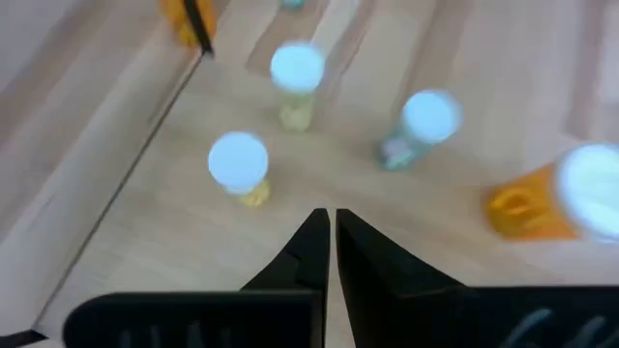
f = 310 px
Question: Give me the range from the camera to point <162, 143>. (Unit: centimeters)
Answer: Close to 20.6 centimeters.

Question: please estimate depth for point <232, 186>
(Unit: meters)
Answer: It's roughly 0.137 meters from the lens.

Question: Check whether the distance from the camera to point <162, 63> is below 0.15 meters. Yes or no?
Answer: no

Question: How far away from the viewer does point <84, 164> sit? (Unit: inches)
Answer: Roughly 9.6 inches.

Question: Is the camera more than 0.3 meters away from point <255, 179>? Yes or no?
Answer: no

